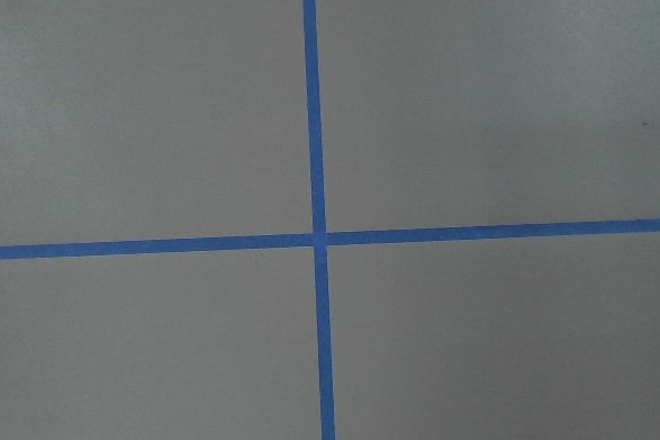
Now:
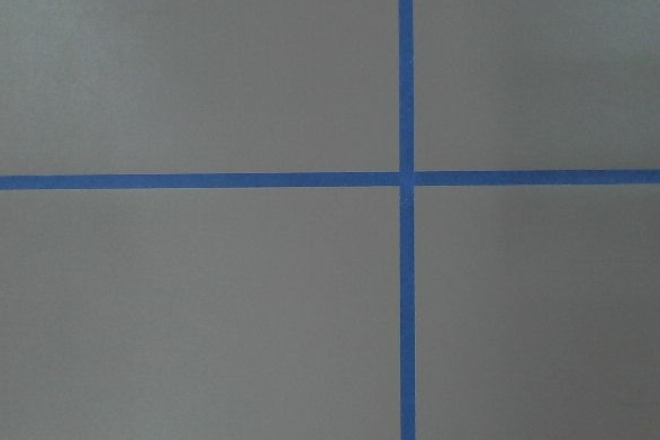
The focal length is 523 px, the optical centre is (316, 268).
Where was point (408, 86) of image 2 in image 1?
[318, 156]
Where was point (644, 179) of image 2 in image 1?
[530, 233]
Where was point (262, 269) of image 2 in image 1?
[189, 328]
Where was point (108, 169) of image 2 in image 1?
[39, 239]
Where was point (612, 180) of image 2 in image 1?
[501, 235]
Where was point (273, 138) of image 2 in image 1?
[196, 206]
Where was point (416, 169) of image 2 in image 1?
[328, 230]
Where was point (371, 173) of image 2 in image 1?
[287, 235]
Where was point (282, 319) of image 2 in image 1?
[209, 374]
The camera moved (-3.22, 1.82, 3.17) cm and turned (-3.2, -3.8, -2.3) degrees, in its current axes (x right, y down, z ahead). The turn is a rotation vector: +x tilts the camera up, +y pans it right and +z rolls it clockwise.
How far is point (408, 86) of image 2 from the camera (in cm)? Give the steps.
Same point in image 1: (318, 156)
Lens distortion: small
With the camera's turn undone = (318, 156) rotated by (3.2, 3.8, 2.3) degrees = (358, 126)
Disparity in x = 358 - 408 = -50 px
Pixels from centre = 358 - 316 = 42 px
Depth = (focal length · move right - pixels from centre · move ahead) / disparity = (523 · (-3.22) - 42 · 3.17) / (-50) = (-1684.06 - 133.14) / (-50) = -1817.2 / (-50) = 36.3 cm
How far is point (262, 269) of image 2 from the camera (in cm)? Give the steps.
Same point in image 1: (189, 328)
Lens distortion: small
With the camera's turn undone = (189, 328) rotated by (3.2, 3.8, 2.3) degrees = (224, 294)
Disparity in x = 224 - 262 = -38 px
Pixels from centre = 224 - 316 = -92 px
Depth = (focal length · move right - pixels from centre · move ahead) / disparity = (523 · (-3.22) - (-92) · 3.17) / (-38) = (-1684.06 - (-291.64)) / (-38) = -1392.42 / (-38) = 36.6 cm
